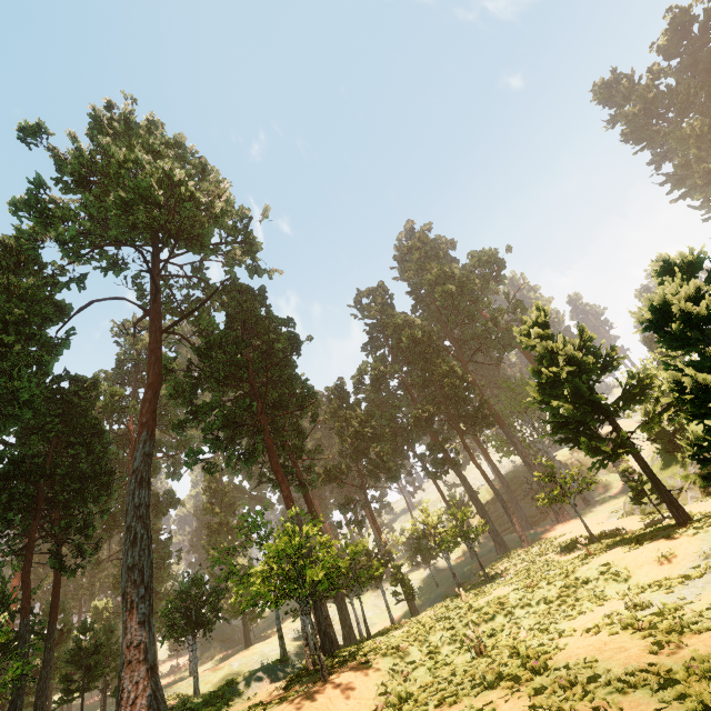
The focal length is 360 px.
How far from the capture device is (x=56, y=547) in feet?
78.9

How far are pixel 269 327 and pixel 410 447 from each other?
24.6m

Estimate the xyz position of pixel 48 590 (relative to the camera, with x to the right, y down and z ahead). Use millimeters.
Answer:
(-45849, 35071, 53062)

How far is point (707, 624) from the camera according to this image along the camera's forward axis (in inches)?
288

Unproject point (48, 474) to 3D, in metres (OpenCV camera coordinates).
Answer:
(-21.95, 8.53, 25.41)

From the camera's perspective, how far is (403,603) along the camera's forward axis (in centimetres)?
3981

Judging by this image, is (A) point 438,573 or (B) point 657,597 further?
(A) point 438,573

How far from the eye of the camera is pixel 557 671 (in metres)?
8.03

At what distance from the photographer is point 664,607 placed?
880 centimetres

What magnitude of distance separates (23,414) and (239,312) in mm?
16903

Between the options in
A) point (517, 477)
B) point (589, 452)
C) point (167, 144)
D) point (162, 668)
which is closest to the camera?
point (589, 452)

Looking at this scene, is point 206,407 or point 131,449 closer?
point 206,407

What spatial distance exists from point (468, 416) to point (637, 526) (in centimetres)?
1651

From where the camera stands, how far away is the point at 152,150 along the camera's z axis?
30906 mm

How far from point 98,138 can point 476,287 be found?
43371 millimetres

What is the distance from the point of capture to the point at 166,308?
3716 centimetres

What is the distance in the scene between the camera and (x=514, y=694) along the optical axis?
25.9 feet

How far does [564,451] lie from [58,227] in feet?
237

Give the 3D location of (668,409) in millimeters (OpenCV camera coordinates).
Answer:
(12398, 2136, 14094)

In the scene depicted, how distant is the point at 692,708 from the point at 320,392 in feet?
192

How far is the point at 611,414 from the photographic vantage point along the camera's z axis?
1590 cm

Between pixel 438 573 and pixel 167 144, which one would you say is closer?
pixel 167 144

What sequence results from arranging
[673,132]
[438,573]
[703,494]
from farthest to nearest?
[673,132] → [438,573] → [703,494]
